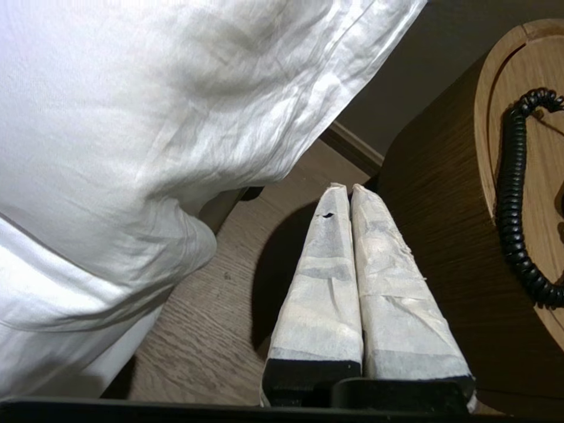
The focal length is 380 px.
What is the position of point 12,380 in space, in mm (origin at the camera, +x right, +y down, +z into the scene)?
(-130, 82, 194)

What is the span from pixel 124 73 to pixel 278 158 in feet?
0.405

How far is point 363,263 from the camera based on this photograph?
0.298ft

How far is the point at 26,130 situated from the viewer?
0.155 metres

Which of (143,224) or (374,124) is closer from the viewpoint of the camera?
(143,224)

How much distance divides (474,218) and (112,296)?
0.240 m

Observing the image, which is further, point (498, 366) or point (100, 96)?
point (498, 366)

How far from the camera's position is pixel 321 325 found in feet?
0.249

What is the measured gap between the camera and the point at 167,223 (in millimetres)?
202

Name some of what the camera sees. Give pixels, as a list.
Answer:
- coiled cord [514, 194]

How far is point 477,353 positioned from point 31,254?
12.82 inches

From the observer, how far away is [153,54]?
16.3cm

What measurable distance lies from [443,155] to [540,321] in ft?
0.473

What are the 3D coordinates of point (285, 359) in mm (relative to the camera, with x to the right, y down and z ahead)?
(1, 28, 71)

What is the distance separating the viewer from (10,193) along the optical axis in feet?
0.548

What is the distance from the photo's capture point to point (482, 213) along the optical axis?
26.2 centimetres

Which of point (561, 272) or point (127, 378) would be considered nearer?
point (561, 272)

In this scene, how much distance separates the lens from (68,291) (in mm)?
194
